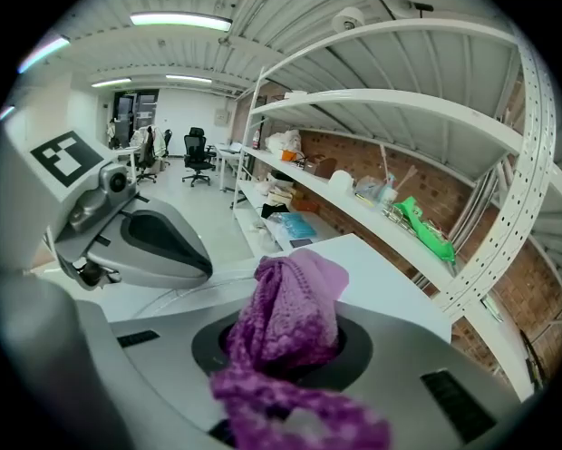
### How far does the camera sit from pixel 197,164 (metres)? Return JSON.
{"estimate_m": 2.6}

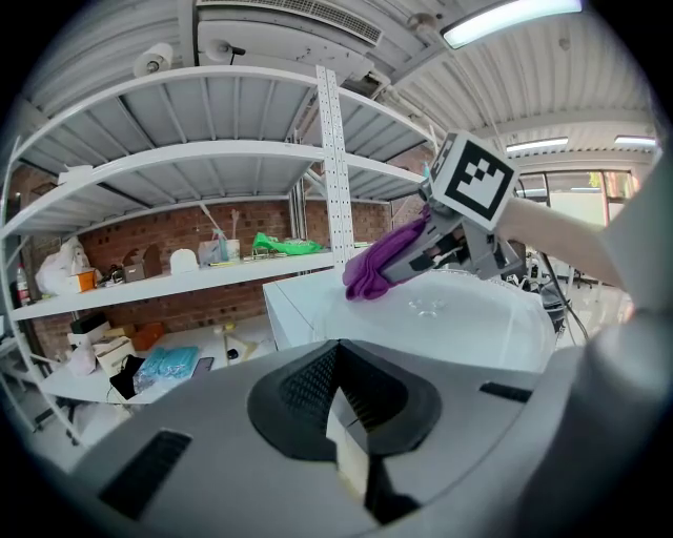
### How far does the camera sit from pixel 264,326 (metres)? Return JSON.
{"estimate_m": 0.9}

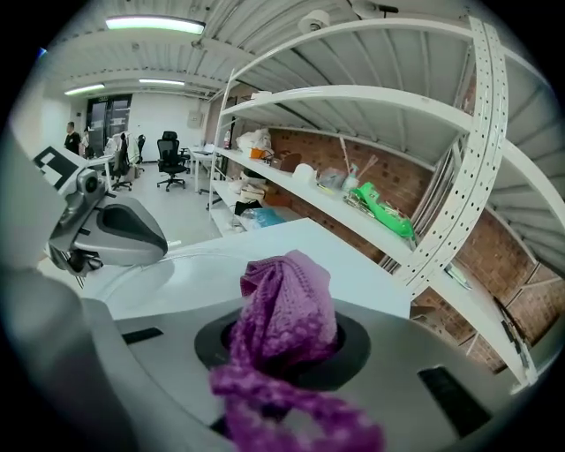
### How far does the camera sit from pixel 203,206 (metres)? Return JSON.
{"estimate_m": 2.1}

